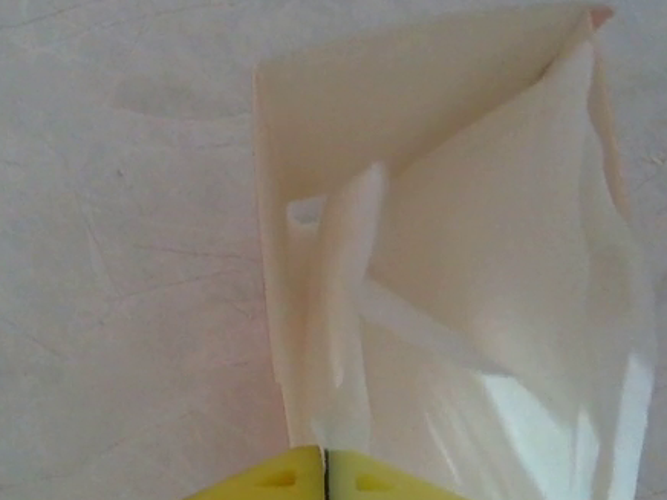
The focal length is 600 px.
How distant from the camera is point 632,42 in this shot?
20.8 cm

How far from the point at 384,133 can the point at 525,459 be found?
108mm

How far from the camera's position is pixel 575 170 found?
0.20 metres

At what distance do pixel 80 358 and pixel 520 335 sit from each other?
0.439 ft

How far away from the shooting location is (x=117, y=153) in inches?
7.49

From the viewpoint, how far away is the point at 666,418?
0.19 metres

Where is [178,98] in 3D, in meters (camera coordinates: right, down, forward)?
(-0.051, -0.049, 0.194)

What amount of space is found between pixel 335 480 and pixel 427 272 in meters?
0.12

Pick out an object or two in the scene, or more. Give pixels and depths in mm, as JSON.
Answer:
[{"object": "white paper coffee filter", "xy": [478, 317], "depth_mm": 186}]

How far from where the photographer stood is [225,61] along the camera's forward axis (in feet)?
0.65

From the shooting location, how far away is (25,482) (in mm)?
173

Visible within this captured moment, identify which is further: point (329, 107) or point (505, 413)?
point (329, 107)

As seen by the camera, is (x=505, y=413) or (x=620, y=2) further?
(x=620, y=2)

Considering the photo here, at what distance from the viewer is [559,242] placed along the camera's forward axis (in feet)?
0.61

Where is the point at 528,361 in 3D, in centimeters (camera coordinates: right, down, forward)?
(5.8, 3.3, 18.0)

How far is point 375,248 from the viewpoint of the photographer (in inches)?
7.69

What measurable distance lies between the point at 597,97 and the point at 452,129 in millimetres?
51

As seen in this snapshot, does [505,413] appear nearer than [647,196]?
Yes
